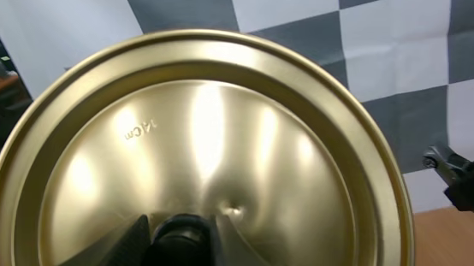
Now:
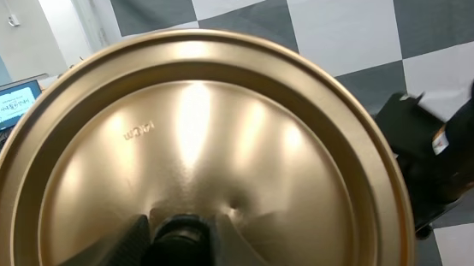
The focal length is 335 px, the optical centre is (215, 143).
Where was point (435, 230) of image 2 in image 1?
hidden
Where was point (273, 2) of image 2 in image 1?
out of view
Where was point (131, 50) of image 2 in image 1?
moved
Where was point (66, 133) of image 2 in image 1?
moved
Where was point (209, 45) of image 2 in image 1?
moved
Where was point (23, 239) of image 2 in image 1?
moved
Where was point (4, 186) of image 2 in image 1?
moved
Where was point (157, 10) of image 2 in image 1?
out of view
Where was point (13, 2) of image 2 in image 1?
out of view
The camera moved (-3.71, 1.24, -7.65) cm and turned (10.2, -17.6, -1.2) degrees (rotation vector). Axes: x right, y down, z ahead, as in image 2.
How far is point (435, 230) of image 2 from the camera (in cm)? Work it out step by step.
In image 1: hidden, so can't triangulate
Depth by eye ≈ 59.9 cm
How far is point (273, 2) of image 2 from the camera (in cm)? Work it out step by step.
In image 1: out of view, so can't triangulate
Depth by eye ≈ 57.4 cm
